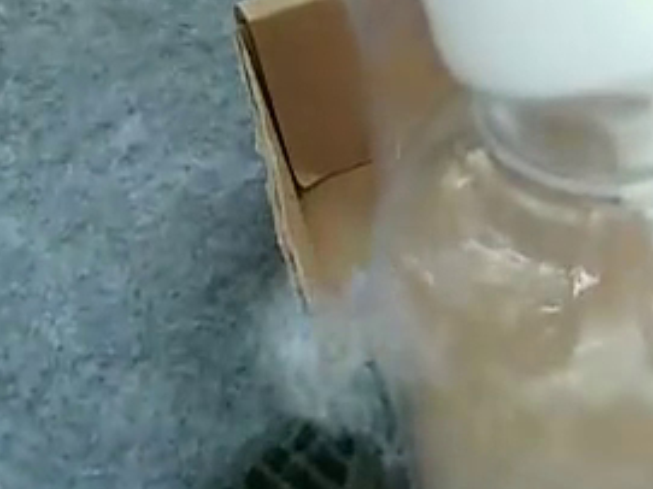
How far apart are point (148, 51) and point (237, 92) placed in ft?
0.08

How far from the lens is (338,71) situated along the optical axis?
185 mm

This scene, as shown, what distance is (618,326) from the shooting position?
9.2cm

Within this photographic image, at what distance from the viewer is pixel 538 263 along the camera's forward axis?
0.09 meters

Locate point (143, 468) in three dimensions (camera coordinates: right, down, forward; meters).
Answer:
(-0.029, 0.036, 0.179)

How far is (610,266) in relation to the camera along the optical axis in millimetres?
90

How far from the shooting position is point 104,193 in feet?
0.71

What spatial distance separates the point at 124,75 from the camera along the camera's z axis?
0.769 ft

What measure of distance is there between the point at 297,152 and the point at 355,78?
0.74 inches

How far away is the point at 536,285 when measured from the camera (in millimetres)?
94

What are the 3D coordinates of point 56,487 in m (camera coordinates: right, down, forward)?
(-0.042, 0.038, 0.180)

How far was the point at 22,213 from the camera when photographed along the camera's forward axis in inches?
8.50

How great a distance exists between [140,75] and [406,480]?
139 mm

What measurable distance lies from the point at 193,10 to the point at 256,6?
0.228 ft
